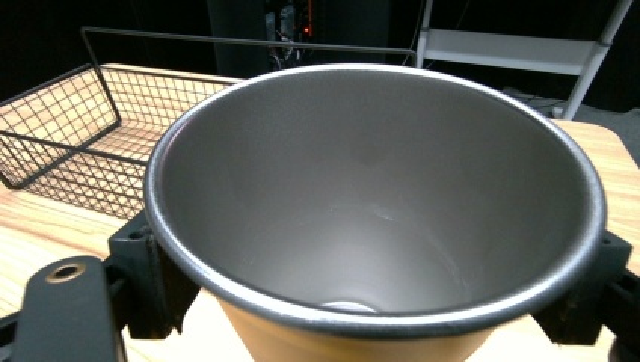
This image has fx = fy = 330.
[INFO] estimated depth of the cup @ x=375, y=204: 128 millimeters
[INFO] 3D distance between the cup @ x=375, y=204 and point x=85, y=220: 284 millimeters
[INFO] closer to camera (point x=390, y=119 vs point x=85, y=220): point x=390, y=119
